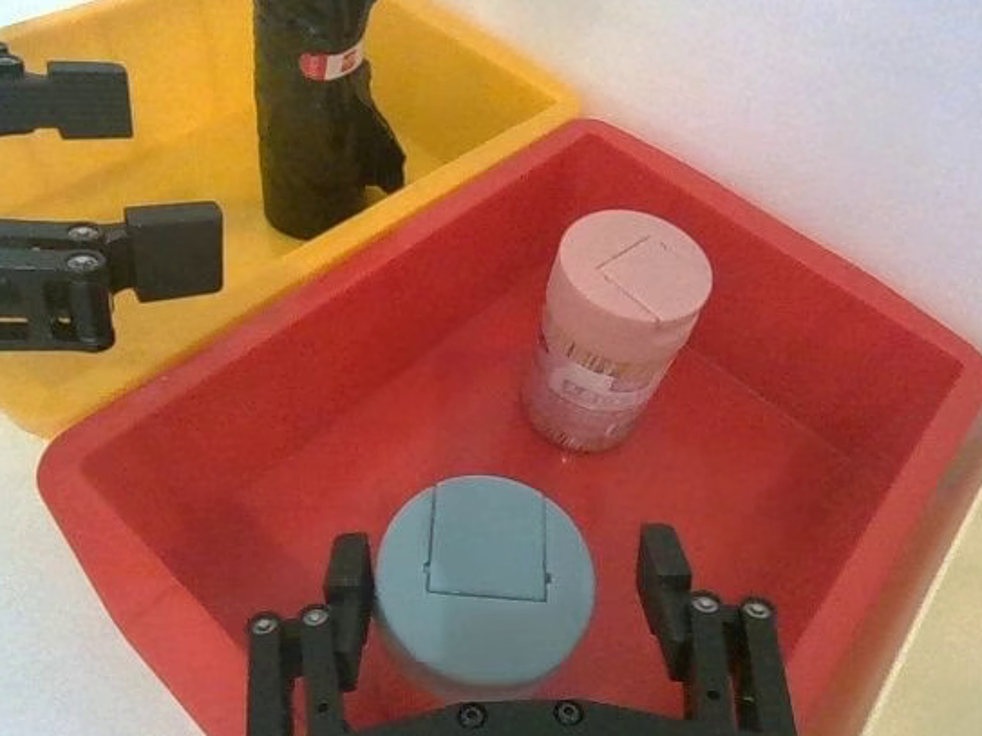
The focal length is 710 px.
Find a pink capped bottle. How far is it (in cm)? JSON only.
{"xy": [613, 328], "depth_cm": 21.5}
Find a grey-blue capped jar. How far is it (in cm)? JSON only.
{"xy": [483, 583], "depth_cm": 15.6}
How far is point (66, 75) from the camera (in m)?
0.170
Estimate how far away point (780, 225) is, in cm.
26.8
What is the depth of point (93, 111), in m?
0.179
